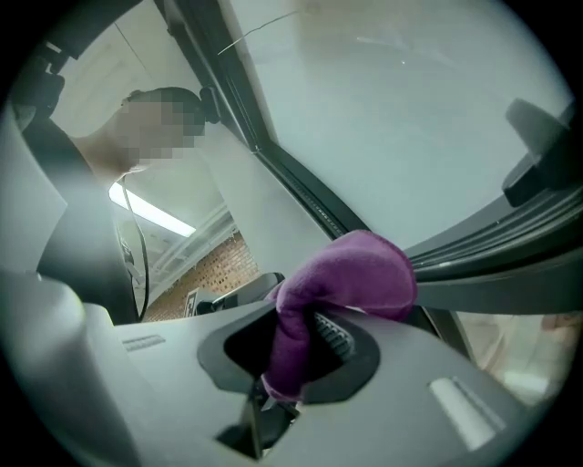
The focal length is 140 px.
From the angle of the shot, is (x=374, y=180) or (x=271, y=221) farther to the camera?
(x=271, y=221)

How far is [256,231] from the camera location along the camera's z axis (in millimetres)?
581

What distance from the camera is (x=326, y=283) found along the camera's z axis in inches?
3.46

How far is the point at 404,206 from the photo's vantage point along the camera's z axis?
241mm

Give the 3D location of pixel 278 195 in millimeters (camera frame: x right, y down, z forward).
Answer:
(-61, -164, 607)

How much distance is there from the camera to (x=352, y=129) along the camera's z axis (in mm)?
235

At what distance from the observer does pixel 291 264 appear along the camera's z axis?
0.50 m

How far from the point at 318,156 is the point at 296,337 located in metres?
0.45

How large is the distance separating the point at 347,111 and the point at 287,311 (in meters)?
0.34

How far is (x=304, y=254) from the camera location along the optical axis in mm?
505

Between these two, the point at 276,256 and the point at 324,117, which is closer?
the point at 324,117

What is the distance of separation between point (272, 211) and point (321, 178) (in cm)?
24.6

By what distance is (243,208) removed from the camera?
0.63m

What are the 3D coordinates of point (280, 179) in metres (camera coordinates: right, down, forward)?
(-0.052, -0.235, 0.589)

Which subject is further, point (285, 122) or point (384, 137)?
point (285, 122)

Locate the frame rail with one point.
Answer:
(492, 264)

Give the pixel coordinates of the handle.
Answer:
(537, 156)

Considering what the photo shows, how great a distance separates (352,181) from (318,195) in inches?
5.82

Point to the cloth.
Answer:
(350, 274)

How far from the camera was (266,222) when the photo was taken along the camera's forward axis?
58.3cm
